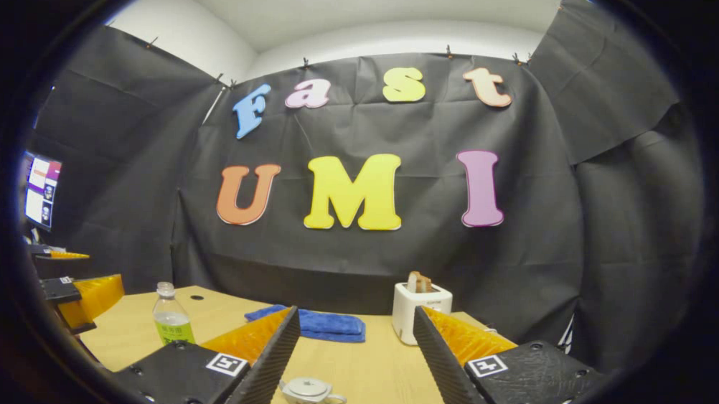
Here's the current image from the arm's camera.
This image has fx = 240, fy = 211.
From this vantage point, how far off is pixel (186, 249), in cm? 86.0 cm
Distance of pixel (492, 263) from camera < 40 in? yes
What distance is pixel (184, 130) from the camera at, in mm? 981 mm
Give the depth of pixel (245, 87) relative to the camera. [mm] 1200 mm
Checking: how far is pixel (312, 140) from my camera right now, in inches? 36.3 in
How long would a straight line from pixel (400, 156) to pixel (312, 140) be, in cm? 38.2 cm
